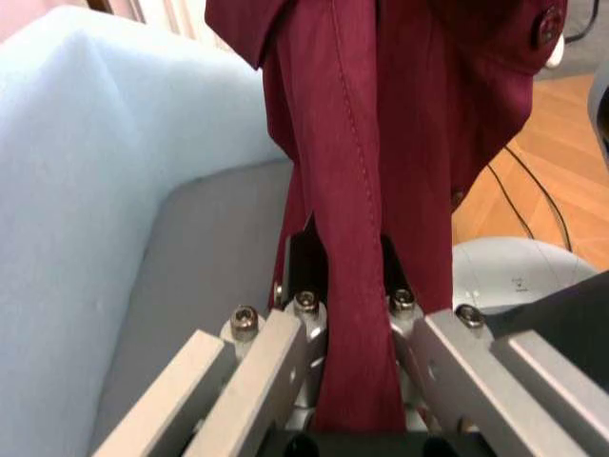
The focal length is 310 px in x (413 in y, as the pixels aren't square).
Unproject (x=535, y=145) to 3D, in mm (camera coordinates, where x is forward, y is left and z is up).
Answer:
(1368, -1042, 277)

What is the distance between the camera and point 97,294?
24.61 inches

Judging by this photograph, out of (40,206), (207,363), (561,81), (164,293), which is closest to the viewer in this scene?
(207,363)

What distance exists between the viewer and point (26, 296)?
1.610ft

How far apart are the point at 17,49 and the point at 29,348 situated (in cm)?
41.0

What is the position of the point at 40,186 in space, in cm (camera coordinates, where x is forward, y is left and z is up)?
(53.6, 45.6, 5.5)

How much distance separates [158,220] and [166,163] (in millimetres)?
118

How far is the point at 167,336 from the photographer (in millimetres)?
622

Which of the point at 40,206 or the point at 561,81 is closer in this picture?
the point at 40,206

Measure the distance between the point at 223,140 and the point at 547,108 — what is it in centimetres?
157.6

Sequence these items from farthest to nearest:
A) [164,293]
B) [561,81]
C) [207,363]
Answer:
[561,81] > [164,293] > [207,363]

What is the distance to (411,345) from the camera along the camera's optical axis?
0.092m

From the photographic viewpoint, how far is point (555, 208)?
3.884 feet

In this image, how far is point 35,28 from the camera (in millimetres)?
617

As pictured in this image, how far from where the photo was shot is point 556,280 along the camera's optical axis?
758mm

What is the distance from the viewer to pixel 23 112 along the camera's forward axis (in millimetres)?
524

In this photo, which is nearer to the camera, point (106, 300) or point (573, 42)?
point (106, 300)

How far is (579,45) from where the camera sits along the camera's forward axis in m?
1.734

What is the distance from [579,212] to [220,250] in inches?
52.20

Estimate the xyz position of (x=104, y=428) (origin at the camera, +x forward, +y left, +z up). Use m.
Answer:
(0.562, 0.363, -0.276)

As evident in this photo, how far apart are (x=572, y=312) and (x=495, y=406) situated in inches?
30.53

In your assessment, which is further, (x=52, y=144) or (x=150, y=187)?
(x=150, y=187)

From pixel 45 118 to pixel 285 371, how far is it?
688mm
